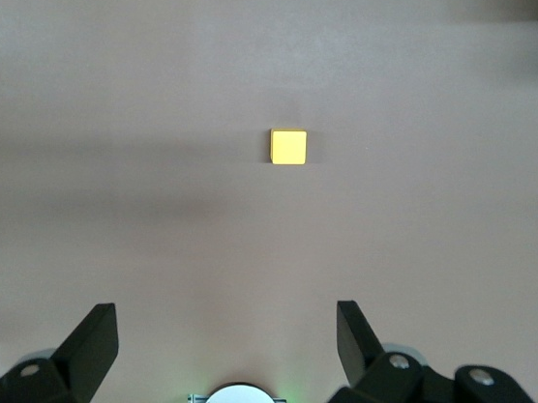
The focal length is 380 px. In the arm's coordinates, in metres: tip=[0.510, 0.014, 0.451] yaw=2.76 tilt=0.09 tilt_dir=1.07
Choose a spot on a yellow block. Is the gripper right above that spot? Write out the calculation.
Yellow block: at (286, 142)
Spot straight below the gripper: (245, 153)
Error right in the image ~ 0.062 m
Error up in the image ~ 0.022 m
Image right, in the arm's axes = (cos(yaw), sin(yaw)) = (cos(2.76), sin(2.76)) = (-0.928, 0.372)
Image up, in the arm's axes = (-sin(yaw), cos(yaw)) = (-0.372, -0.928)
Move = error right * image right + error up * image up = 0.062 * (-0.928, 0.372) + 0.022 * (-0.372, -0.928) = (-0.066, 0.003) m
New position = tip + move = (0.510, 0.014) + (-0.066, 0.003) = (0.444, 0.017) m
Distance to move = sqrt((-0.066)**2 + 0.003**2) = 0.066 m
Lined up (within 0.02 m)? 0.066 >= 0.02, so no
